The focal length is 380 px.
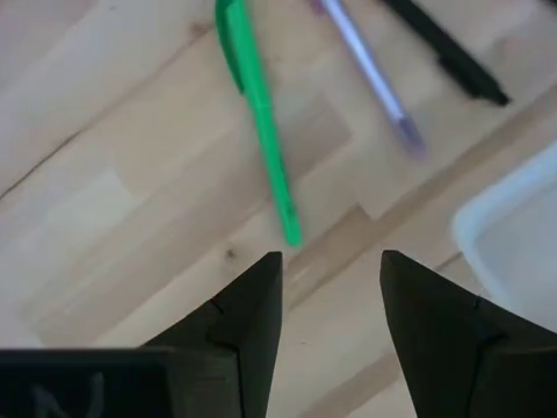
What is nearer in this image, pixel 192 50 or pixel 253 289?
pixel 253 289

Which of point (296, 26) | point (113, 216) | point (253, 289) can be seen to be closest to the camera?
point (253, 289)

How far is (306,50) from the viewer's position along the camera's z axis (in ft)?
0.632

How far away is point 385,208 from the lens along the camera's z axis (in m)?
0.203

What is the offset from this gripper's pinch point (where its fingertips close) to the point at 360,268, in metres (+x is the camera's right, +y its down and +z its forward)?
(0.028, 0.015, 0.102)

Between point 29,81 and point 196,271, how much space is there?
0.432ft

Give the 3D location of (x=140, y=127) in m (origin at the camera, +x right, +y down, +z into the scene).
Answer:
(-0.072, -0.043, 0.205)

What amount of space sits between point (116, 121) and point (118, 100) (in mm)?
11

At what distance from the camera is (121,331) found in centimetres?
22.5

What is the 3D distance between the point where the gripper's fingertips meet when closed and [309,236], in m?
0.101

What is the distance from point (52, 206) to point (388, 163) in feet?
0.604

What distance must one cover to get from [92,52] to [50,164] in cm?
6.3

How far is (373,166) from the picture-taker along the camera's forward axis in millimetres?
200

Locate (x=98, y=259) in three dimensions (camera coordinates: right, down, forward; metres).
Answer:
(-0.101, 0.028, 0.219)

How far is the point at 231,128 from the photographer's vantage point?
7.95 inches

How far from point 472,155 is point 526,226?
0.168ft

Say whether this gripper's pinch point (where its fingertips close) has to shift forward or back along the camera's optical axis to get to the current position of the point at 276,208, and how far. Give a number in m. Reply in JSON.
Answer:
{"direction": "forward", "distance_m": 0.099}

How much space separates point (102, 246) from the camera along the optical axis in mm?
217

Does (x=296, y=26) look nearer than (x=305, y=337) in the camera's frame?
Yes

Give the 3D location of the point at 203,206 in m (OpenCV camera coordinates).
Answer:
(-0.040, -0.002, 0.210)

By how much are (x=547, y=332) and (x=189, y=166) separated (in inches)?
7.04

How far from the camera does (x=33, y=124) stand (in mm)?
208

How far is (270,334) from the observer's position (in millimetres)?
85

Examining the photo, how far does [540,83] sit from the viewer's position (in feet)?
0.610

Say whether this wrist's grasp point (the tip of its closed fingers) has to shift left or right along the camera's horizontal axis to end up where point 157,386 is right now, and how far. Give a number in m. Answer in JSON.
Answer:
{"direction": "left", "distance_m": 0.029}

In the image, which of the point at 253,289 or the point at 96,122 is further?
the point at 96,122

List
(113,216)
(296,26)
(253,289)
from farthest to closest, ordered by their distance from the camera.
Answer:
(113,216) > (296,26) > (253,289)
